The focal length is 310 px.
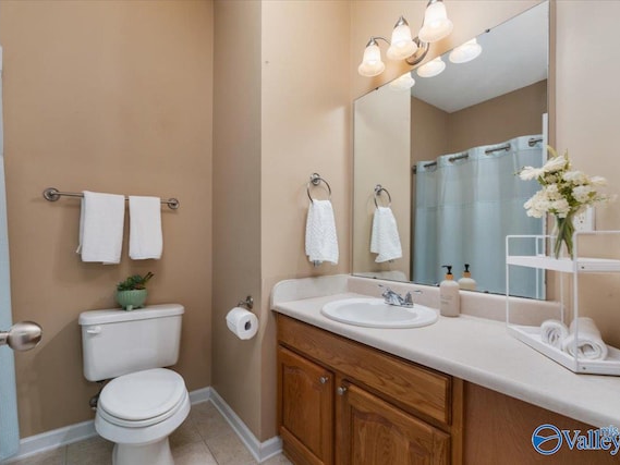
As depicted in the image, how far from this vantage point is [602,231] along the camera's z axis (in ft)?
3.06

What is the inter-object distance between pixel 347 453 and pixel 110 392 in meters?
1.06

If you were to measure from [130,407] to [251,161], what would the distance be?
125 centimetres

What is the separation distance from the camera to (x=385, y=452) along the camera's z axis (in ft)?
3.42

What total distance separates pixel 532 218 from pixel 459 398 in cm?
74

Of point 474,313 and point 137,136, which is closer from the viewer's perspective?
point 474,313

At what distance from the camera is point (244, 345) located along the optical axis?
1.68 metres

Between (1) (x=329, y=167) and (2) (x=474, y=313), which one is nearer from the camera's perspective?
(2) (x=474, y=313)

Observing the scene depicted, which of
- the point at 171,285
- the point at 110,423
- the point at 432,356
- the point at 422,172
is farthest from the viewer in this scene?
the point at 171,285

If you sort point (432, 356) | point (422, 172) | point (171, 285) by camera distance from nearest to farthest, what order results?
point (432, 356)
point (422, 172)
point (171, 285)

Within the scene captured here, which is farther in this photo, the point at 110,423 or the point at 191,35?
the point at 191,35

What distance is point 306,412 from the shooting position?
138 cm

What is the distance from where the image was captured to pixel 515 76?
1.25 m

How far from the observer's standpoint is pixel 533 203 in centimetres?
96

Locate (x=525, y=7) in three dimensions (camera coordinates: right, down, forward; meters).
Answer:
(0.82, -0.86, 1.21)

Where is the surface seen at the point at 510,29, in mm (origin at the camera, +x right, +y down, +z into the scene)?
(796, -808, 1259)

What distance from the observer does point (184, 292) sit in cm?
197

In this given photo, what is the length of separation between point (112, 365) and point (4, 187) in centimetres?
102

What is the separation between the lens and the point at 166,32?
75.2 inches

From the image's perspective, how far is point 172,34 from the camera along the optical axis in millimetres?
1933

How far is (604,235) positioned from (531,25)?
821 millimetres

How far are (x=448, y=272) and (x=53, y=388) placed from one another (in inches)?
82.9

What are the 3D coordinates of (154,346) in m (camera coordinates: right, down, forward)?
(-0.86, 0.63, 1.66)
